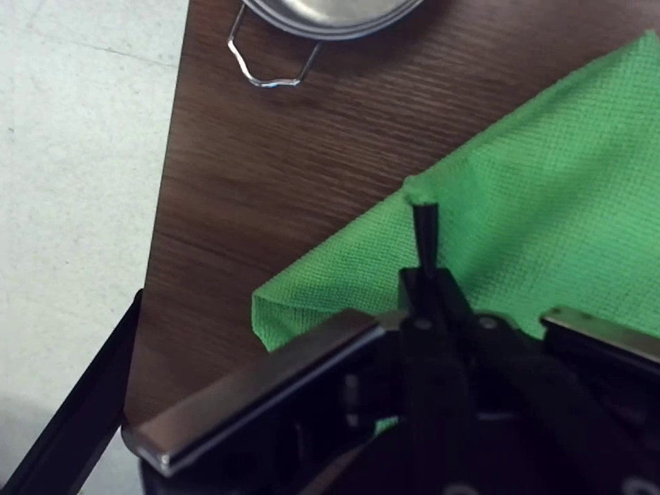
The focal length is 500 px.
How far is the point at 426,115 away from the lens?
22.0 centimetres

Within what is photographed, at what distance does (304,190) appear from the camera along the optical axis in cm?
24.5

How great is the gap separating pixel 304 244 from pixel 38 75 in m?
1.097

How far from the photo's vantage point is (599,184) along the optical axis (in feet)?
0.589

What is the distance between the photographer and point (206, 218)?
0.264m

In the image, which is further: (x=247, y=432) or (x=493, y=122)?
(x=493, y=122)

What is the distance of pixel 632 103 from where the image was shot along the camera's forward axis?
173mm

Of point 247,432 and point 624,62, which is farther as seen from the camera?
point 624,62

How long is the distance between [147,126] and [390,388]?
1.050 m

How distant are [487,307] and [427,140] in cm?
7.8

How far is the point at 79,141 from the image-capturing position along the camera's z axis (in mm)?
1111

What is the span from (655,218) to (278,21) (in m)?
0.160

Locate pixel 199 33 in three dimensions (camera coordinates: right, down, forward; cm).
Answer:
(-6.1, -10.1, 24.0)

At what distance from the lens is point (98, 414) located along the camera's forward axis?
32.3 centimetres

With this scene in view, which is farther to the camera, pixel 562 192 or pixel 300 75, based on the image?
pixel 300 75

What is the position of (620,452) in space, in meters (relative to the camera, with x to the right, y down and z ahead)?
(0.044, 0.031, 0.076)

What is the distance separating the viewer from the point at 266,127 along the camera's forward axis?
0.795 feet

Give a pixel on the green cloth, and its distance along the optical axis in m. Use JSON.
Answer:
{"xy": [595, 212], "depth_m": 0.180}
